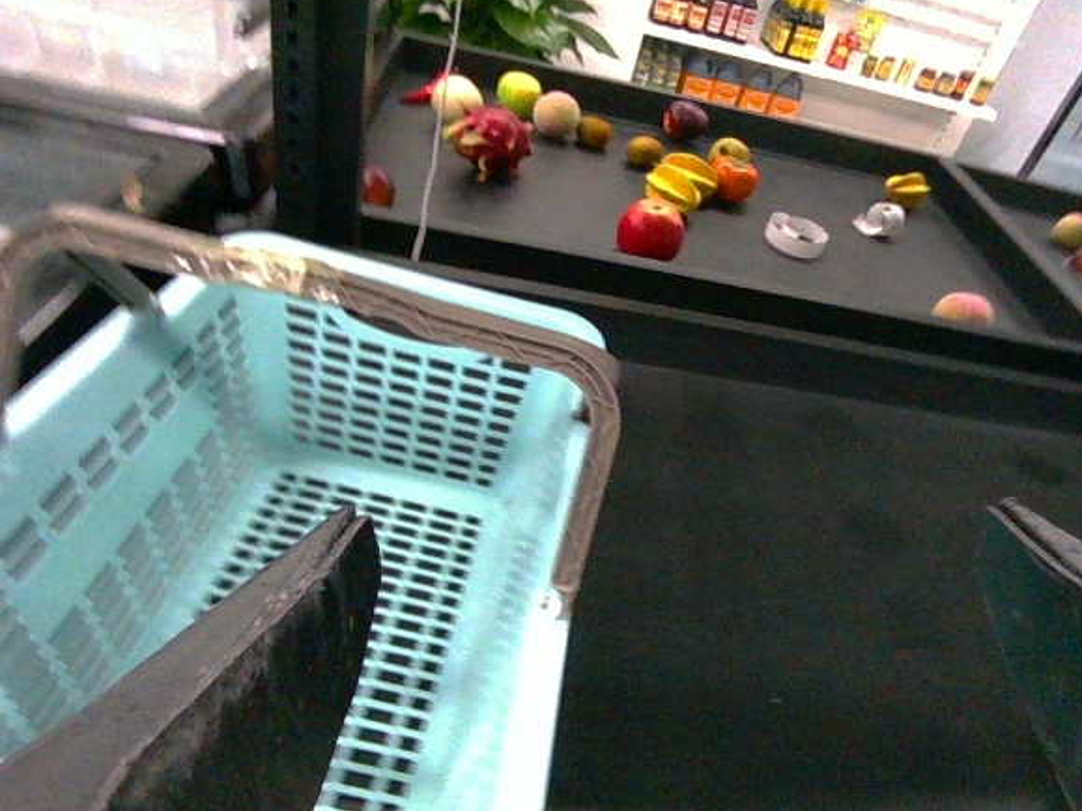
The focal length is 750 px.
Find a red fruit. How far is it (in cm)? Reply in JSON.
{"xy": [649, 232], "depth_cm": 103.8}
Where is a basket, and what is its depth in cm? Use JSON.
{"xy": [292, 382], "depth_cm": 58.8}
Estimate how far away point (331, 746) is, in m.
0.09
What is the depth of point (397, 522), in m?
0.60
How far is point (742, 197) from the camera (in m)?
1.31
